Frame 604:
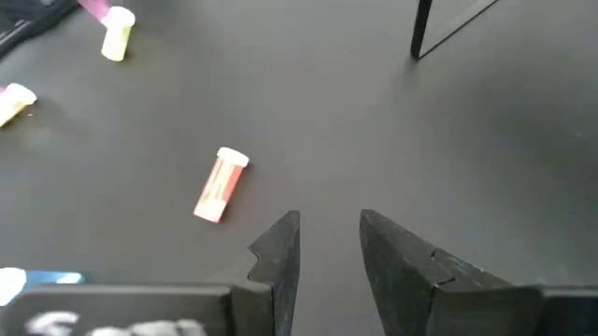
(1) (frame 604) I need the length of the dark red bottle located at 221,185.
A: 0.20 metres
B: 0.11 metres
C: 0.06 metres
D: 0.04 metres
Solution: C
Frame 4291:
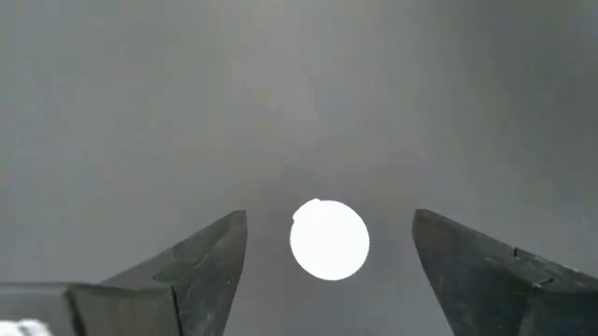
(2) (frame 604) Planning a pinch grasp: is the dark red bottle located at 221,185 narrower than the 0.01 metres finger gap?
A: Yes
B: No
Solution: B
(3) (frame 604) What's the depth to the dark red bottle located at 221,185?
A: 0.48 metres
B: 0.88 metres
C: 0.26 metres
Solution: C
